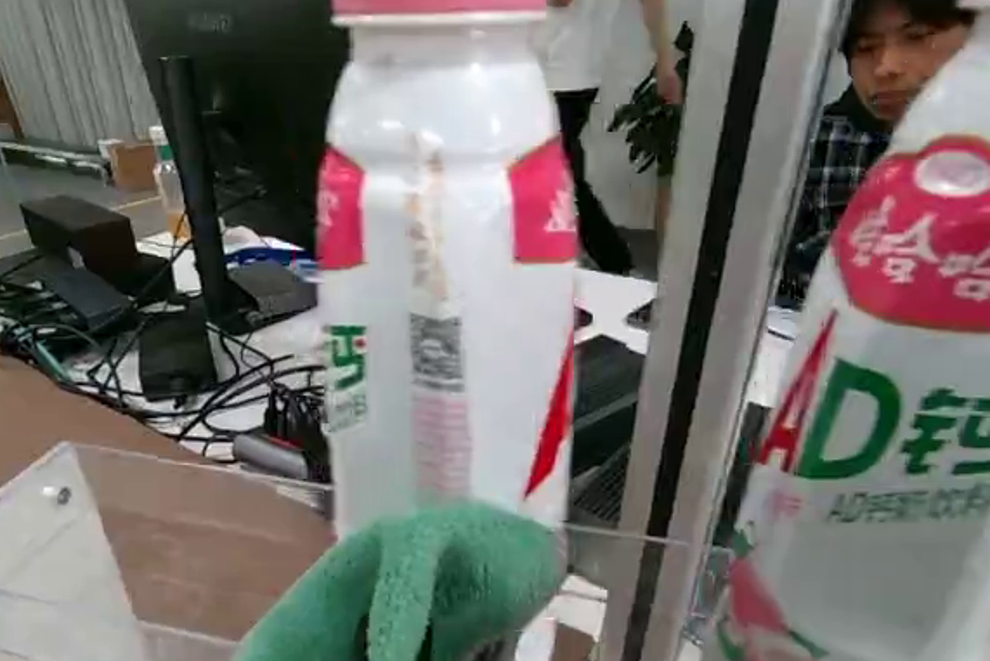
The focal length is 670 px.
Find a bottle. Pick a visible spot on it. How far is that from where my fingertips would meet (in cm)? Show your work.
Where the fingertips would meet: pixel (400, 647), depth ≈ 15.6 cm
Bottle: pixel (448, 219), depth ≈ 12.2 cm
Forward = object depth - fingertip depth = 12.2 - 15.6 = -3.4 cm
Right of the fingertips ≈ 1.0 cm
Down from the fingertips ≈ -9.0 cm
Total distance = √(forward² + right² + down²) = √((-3.4)² + 1.0² + (-9.0)²) = 9.7 cm
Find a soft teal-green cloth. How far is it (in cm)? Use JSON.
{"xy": [472, 569], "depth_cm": 14.8}
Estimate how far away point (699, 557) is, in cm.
21.9
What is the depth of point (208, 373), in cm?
75.4
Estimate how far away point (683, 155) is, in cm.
23.9
